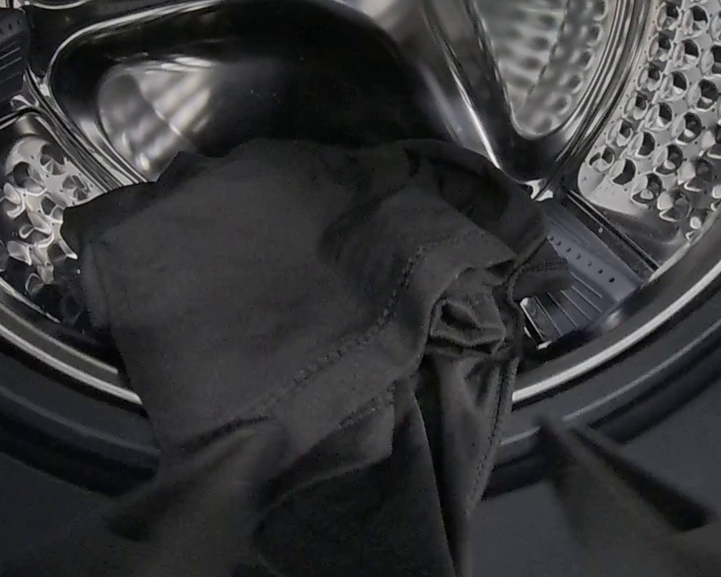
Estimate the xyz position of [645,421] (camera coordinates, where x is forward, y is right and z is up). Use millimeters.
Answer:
(104, 90, -47)

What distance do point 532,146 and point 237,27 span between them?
0.844 ft

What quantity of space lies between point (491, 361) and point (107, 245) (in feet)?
0.474

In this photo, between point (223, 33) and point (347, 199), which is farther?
point (223, 33)

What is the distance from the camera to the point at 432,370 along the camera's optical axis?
0.115 meters

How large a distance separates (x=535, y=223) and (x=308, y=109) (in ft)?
0.591

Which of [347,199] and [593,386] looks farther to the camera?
[347,199]

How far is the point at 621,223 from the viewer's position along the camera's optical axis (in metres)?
0.245

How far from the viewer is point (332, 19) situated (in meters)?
0.197

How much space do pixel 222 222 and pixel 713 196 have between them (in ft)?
0.954

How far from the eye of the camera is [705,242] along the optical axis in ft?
0.373

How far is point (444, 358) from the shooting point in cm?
11.5

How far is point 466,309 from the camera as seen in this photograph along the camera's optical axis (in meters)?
0.111

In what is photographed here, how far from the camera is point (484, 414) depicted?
0.112 metres

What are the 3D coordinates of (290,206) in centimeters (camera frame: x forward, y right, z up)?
(15.7, -2.9, 3.3)

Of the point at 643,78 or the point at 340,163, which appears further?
the point at 643,78

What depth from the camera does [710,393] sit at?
0.093 metres
